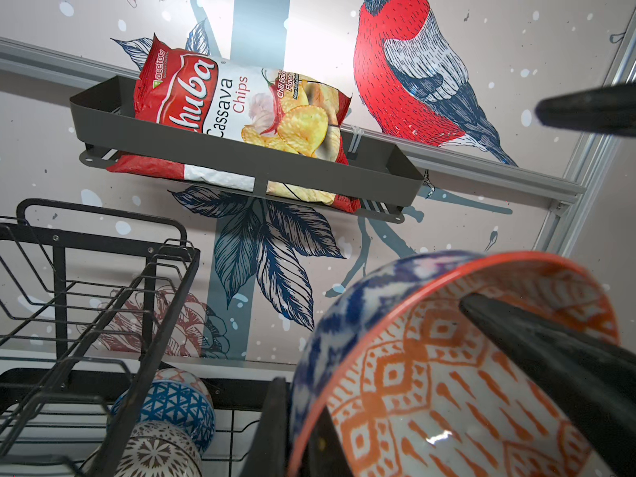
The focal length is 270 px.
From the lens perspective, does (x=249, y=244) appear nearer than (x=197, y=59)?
No

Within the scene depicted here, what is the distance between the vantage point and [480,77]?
0.496m

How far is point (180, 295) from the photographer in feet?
0.696

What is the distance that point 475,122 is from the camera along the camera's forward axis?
0.517 meters

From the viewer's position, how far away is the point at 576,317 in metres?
0.112

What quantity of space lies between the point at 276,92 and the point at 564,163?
576 millimetres

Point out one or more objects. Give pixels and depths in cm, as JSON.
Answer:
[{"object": "blue triangle-patterned bowl", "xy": [174, 406], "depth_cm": 28.1}]

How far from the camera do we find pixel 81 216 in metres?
0.412

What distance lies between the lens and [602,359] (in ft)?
0.278

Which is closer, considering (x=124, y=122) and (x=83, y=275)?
(x=124, y=122)

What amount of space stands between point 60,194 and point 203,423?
0.397m

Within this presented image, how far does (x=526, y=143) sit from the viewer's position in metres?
0.545

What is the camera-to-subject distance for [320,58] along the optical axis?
1.423 ft

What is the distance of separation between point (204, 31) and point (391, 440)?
49.7 centimetres

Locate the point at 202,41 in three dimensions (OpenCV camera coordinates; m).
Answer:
(-0.175, -0.277, 0.388)

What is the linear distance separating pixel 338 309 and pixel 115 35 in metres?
0.501

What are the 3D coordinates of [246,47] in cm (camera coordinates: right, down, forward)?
(-11.3, -27.5, 40.5)

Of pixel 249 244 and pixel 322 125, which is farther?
pixel 249 244
